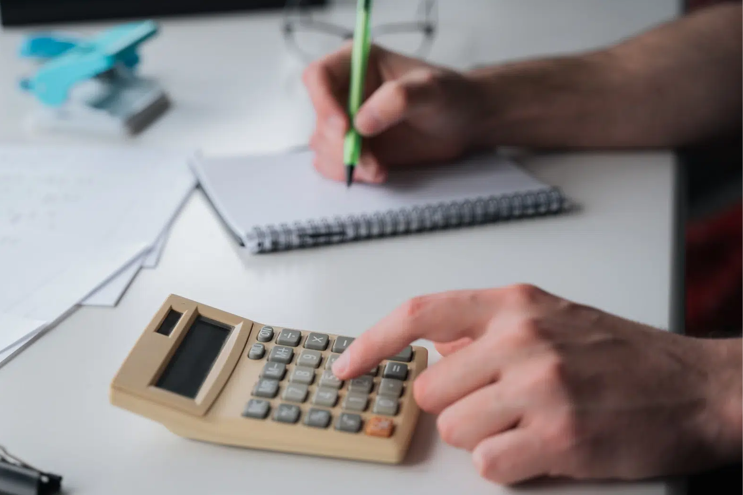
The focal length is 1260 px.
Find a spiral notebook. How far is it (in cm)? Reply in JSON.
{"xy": [361, 207], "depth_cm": 68.2}
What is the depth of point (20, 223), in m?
0.693
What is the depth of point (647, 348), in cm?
53.4
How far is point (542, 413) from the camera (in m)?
0.508
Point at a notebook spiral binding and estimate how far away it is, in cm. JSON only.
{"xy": [405, 221], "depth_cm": 66.5}
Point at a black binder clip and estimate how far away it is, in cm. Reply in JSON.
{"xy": [10, 483], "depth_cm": 51.4}
